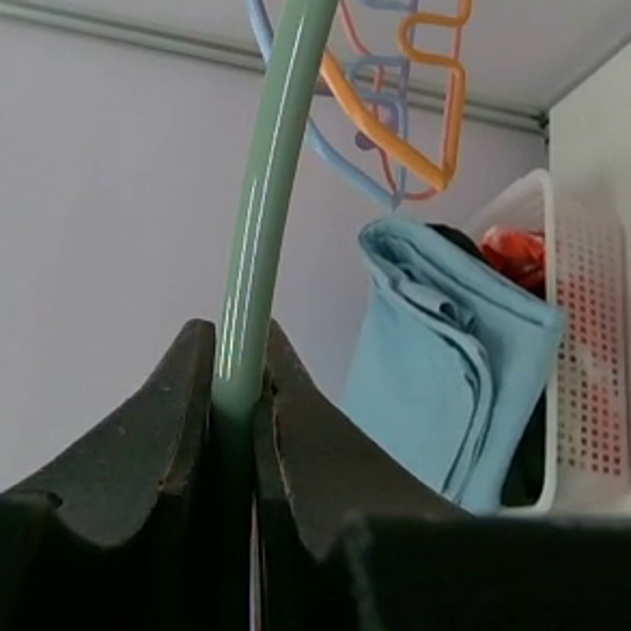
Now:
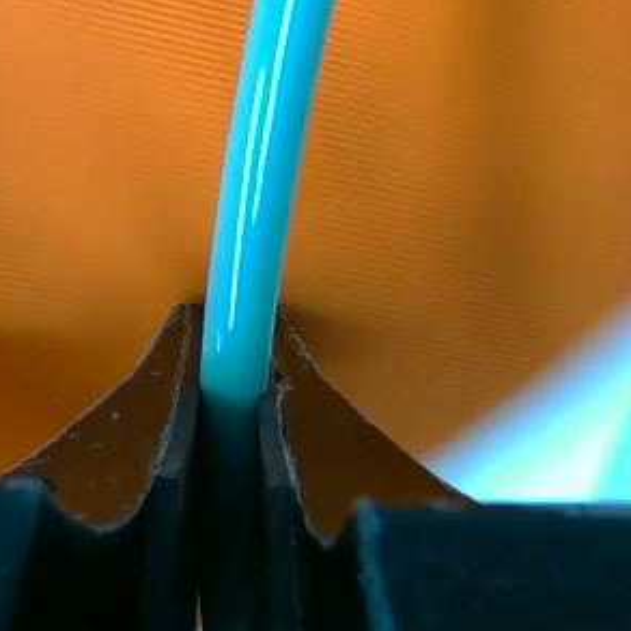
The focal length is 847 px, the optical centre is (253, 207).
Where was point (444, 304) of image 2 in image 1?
out of view
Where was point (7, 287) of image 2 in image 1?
out of view
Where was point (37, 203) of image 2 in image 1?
out of view
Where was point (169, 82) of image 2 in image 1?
out of view
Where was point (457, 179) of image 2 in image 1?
out of view
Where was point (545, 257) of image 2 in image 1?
out of view
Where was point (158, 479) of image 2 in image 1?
on the gripper
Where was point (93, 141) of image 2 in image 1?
out of view
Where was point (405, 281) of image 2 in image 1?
out of view
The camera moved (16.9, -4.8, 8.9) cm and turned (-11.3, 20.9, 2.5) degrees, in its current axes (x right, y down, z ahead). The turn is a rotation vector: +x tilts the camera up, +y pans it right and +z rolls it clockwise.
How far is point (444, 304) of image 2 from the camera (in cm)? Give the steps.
In image 1: out of view, so can't triangulate
Depth by eye ≈ 14.7 cm
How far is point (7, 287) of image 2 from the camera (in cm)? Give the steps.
In image 1: out of view, so can't triangulate
Depth by eye ≈ 14.3 cm
